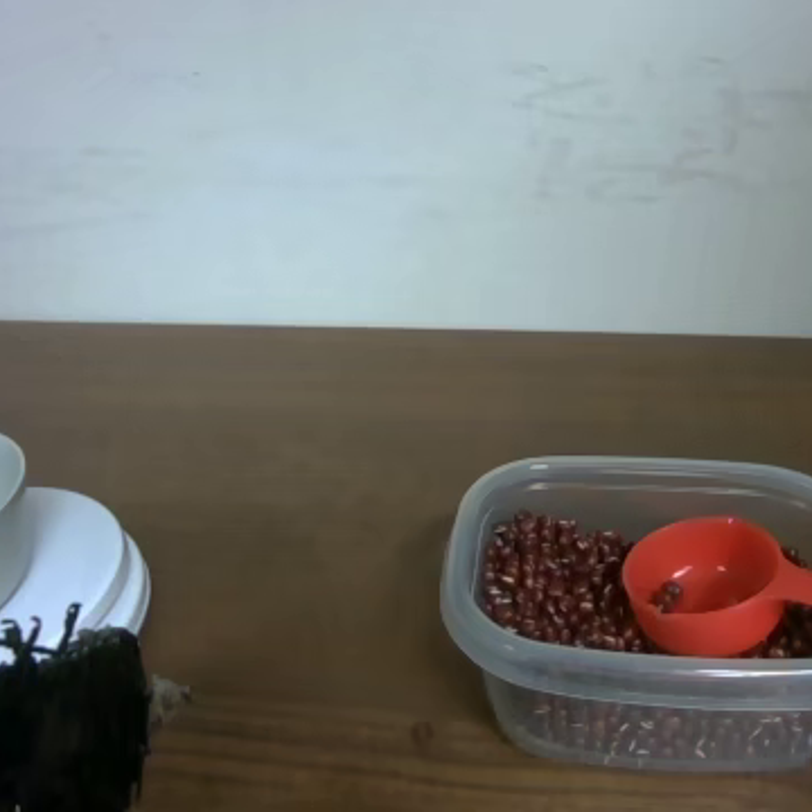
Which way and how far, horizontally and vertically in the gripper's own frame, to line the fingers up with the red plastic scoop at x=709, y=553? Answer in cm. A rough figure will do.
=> right by 8 cm and down by 11 cm
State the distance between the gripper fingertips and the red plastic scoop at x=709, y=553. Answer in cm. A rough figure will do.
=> 22 cm
